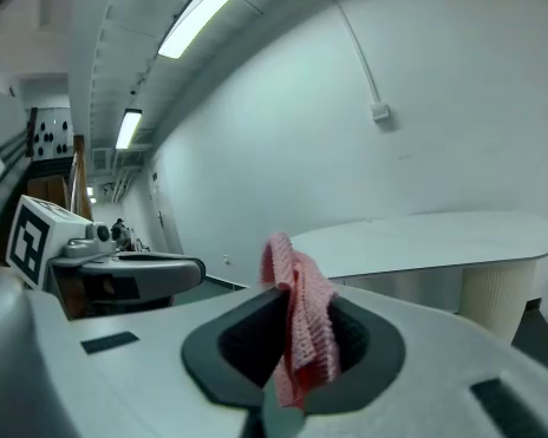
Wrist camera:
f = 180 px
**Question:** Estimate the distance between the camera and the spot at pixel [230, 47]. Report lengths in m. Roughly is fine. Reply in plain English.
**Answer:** It's about 1.3 m away.

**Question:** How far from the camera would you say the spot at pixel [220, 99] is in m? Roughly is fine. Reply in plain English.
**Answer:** It's about 1.5 m away.

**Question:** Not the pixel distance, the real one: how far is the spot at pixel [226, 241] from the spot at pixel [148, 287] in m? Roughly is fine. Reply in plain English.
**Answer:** They're about 1.9 m apart.

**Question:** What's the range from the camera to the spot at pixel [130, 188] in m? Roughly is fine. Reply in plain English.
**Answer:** Its depth is about 4.9 m.

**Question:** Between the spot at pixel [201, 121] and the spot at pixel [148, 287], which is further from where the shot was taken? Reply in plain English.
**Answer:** The spot at pixel [201, 121].

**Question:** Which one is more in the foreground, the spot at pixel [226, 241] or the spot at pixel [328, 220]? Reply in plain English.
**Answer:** The spot at pixel [328, 220] is closer to the camera.

